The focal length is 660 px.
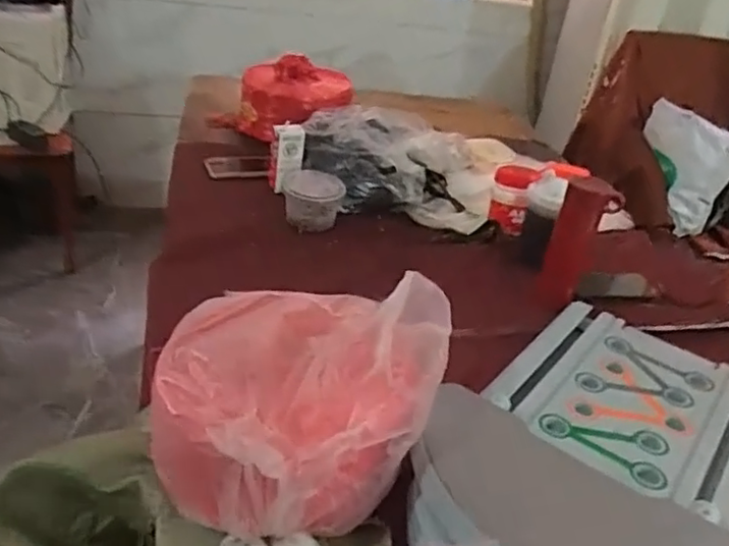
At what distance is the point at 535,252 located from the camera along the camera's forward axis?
43.59 inches

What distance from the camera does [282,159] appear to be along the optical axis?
1.23 meters

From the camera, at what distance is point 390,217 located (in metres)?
1.23

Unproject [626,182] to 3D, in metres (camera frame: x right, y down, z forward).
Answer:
(0.723, -0.249, 1.818)

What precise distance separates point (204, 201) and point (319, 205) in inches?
11.20

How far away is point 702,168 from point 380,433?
1.55 meters

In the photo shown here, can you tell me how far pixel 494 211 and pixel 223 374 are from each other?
0.70 metres

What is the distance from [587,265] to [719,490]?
0.46m

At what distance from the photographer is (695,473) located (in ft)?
2.35

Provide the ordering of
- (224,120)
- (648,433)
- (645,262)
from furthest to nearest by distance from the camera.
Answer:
(224,120), (645,262), (648,433)

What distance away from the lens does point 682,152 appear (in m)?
1.78

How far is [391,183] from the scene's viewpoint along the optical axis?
1.24 m

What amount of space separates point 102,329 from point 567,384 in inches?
54.98

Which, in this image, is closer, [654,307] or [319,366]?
[319,366]

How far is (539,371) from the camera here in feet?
2.70

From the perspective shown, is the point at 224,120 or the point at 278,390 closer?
the point at 278,390

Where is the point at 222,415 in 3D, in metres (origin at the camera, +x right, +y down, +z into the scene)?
(-0.128, 0.128, 0.592)

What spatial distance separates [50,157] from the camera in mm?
1841

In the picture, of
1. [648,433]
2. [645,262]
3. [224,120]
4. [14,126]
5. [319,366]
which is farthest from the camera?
[14,126]

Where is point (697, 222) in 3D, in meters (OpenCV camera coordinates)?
(0.915, -0.138, 1.808)

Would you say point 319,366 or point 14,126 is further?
point 14,126

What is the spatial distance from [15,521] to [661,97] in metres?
1.80

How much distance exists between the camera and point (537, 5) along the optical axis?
2296 mm
